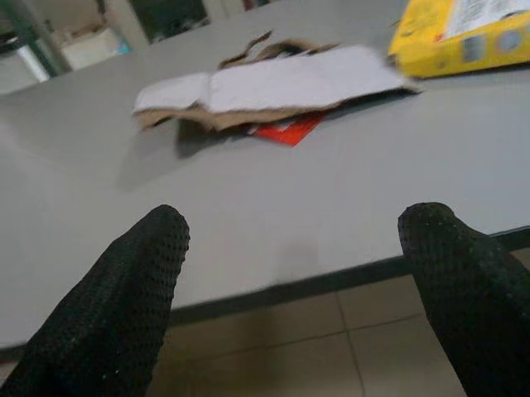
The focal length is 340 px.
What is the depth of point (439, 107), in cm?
23.3
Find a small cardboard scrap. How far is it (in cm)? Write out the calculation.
Location: (271, 90)
Opposite edges: (135, 117), (389, 66)
Size in the image = sqrt((389 - 135)**2 + (117 - 66)**2) = 259 px
Physical size ~ 22.0 cm
Depth = focal length * physical size / size in the image = 340 * 22.0 / 259 = 28.9 cm
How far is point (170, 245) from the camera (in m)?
0.09
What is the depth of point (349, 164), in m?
0.22
